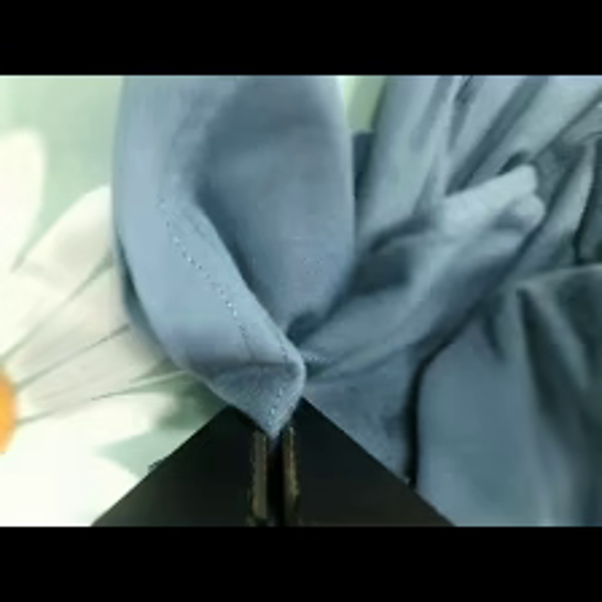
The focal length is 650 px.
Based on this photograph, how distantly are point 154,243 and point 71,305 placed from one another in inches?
0.87

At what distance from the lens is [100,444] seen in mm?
159

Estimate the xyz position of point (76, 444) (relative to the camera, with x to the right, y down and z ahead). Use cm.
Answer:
(-4.9, 3.2, 15.4)

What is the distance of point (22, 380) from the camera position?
0.137 m

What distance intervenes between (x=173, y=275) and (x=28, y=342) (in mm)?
33

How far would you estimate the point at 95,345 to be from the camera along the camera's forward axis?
0.147 metres

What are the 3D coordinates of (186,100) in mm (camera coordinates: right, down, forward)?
(-20, -45, 137)

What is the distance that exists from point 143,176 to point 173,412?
0.215 feet

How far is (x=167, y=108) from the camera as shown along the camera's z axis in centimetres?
13.5

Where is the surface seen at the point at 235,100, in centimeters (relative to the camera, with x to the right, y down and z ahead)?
(-1.0, -4.7, 14.5)

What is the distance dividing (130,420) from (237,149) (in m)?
0.072

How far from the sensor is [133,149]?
13.2 cm

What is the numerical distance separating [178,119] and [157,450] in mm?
87

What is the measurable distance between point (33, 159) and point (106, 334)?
0.043 meters

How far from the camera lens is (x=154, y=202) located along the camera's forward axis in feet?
0.455

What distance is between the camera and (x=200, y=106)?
139 mm

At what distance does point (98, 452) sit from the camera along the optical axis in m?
0.159

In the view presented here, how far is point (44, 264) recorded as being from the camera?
0.429 feet
